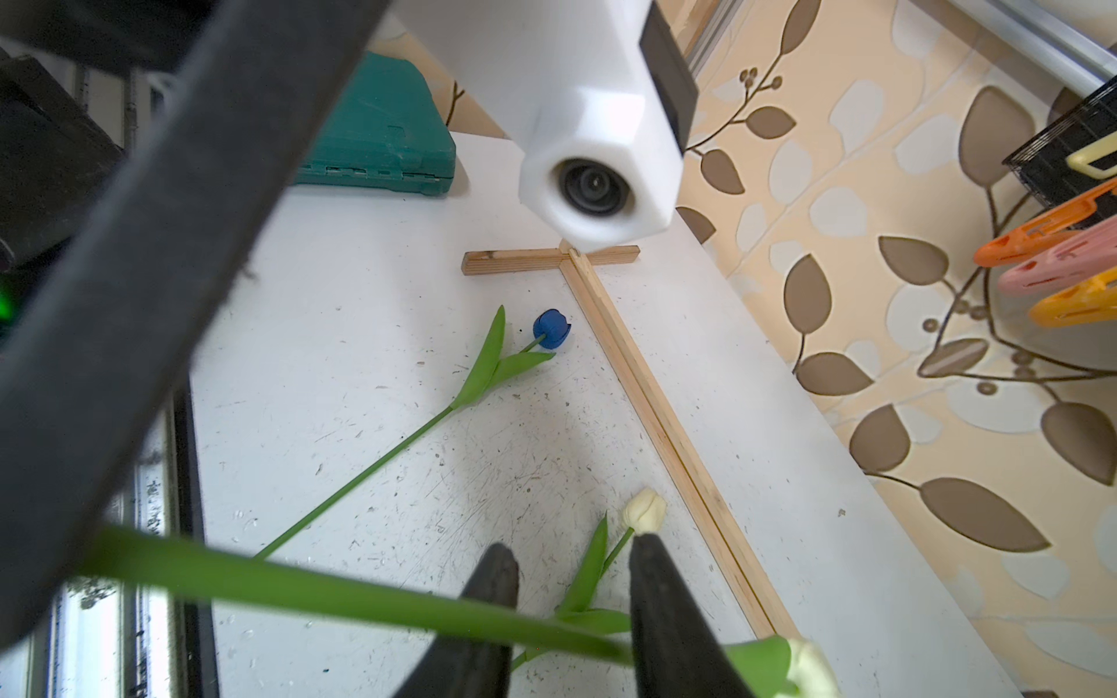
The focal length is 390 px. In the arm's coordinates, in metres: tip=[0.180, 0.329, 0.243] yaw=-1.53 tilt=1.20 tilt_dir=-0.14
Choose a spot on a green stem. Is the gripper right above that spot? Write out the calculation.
Green stem: at (347, 488)
Where the gripper would land: (422, 642)
Error right in the image: about -0.075 m
Error up in the image: about 0.083 m
Image right, in the arm's axes = (cos(yaw), sin(yaw)) = (cos(-1.53), sin(-1.53)) = (0.041, -0.999)
Image up, in the arm's axes = (-sin(yaw), cos(yaw)) = (0.999, 0.041)
Move = error right * image right + error up * image up = -0.075 * (0.041, -0.999) + 0.083 * (0.999, 0.041) = (0.080, 0.078) m
Target = tip + move = (0.180, 0.329) + (0.080, 0.078) = (0.260, 0.407) m
Distance to move = sqrt(0.080^2 + 0.078^2) = 0.112 m
Lined up (within 0.02 m)? 0.112 >= 0.02, so no
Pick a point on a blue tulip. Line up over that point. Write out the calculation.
Blue tulip: at (552, 326)
Where the gripper would land: (422, 642)
Error right in the image: about 0.071 m
Error up in the image: about 0.264 m
Image right, in the arm's axes = (cos(yaw), sin(yaw)) = (cos(-1.53), sin(-1.53)) = (0.041, -0.999)
Image up, in the arm's axes = (-sin(yaw), cos(yaw)) = (0.999, 0.041)
Move = error right * image right + error up * image up = 0.071 * (0.041, -0.999) + 0.264 * (0.999, 0.041) = (0.267, -0.060) m
Target = tip + move = (0.180, 0.329) + (0.267, -0.060) = (0.447, 0.269) m
Distance to move = sqrt(0.267^2 + (-0.060)^2) = 0.274 m
Lined up before moving (within 0.02 m)? 0.274 >= 0.02, so no
